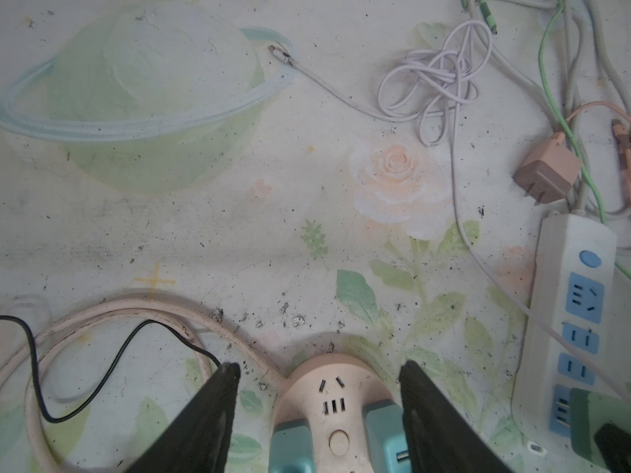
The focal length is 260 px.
**Depth of the spot at (390, 406) from the viewer, in cm?**
19.0cm

**Compute the depth of the spot at (266, 66) in camera coordinates. Use cm.**
26.9cm

**Estimate the real-world distance between the spot at (346, 163) and the spot at (511, 39). Use cm.**
25.4cm

**Depth to the spot at (527, 246), please. Use cm.**
26.5cm

